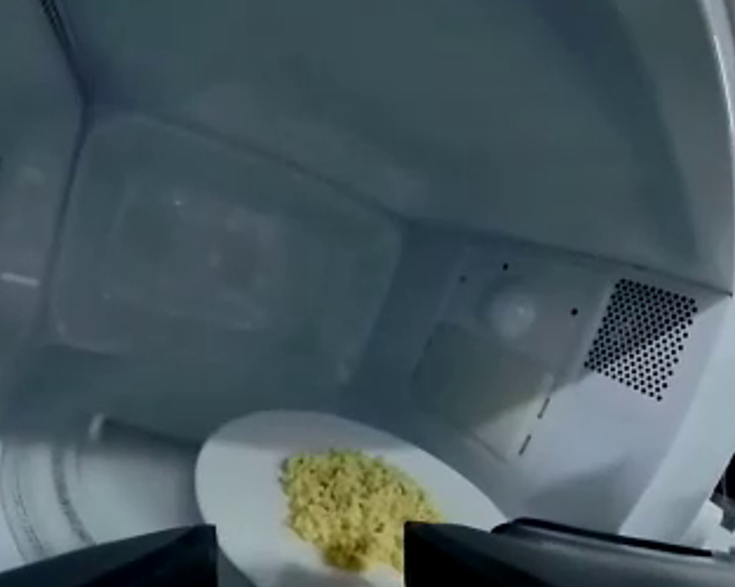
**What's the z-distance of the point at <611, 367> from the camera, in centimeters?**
Maybe 18.3 cm.

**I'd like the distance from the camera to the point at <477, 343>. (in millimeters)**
257 mm.

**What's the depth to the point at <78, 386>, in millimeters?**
That's 163 mm.

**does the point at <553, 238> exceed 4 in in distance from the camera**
yes

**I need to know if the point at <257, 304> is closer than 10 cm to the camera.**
no

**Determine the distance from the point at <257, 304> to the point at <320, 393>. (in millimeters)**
Estimated: 109 mm.

